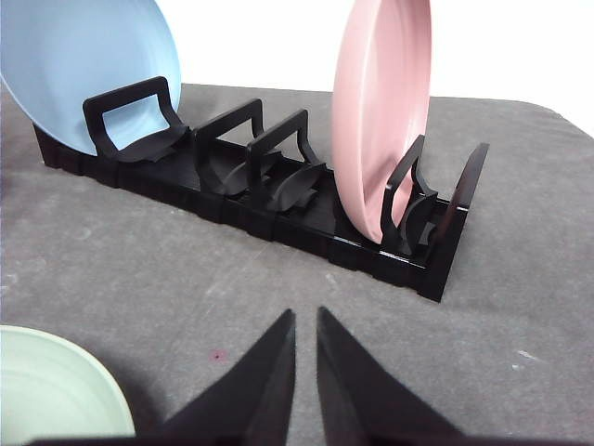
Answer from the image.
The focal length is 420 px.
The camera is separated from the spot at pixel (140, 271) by 0.305 meters.
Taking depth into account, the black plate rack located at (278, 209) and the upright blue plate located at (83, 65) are 0.249 meters apart.
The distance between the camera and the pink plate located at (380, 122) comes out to 0.336 meters.
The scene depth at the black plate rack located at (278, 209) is 0.345 meters.
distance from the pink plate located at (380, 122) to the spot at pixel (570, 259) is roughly 0.195 meters
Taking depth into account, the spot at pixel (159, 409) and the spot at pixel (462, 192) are 0.218 meters apart.
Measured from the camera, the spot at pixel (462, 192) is 0.271 meters away.
